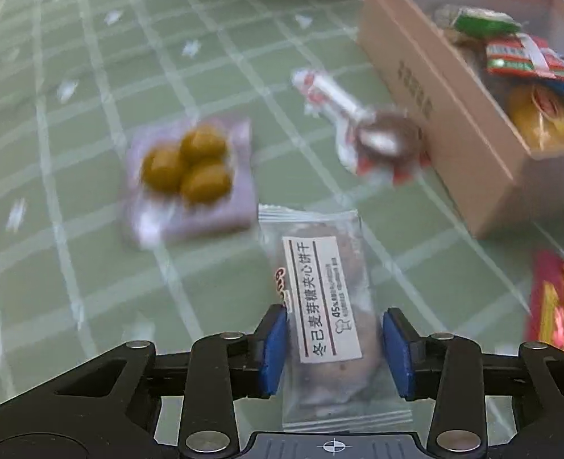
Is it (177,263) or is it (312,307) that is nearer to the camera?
(312,307)

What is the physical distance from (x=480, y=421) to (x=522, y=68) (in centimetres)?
24.3

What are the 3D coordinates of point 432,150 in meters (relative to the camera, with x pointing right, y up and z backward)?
(0.090, 0.048, -0.242)

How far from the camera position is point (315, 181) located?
0.235 m

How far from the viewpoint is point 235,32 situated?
12.46 inches

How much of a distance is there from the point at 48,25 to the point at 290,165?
29.0 centimetres

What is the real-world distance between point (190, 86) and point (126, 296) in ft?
0.506

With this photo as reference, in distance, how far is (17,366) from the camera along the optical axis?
0.168 m

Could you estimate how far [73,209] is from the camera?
0.218m

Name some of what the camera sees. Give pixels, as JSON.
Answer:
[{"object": "clear biscuit packet", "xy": [326, 312]}]

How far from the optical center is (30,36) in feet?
1.037

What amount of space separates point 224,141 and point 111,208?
7.3 cm

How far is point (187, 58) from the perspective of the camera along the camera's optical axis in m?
0.294

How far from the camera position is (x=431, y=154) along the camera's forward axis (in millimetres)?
243

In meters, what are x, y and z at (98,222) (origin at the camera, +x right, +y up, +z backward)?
(-0.100, 0.003, -0.214)

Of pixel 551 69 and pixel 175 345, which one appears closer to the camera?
pixel 175 345

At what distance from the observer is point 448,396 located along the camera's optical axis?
2.77 inches

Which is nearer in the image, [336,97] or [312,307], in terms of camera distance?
[312,307]
